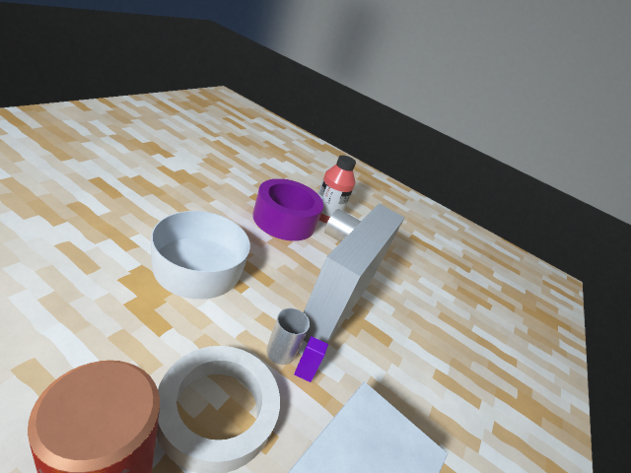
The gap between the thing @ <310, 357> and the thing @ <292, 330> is 0.2 inches.
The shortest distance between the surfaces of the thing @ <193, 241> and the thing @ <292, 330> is 3.2 inches.
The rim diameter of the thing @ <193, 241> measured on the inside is 4.5 inches.
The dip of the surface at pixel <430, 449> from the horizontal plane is 0 deg.
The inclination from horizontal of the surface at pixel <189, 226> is 86 deg.
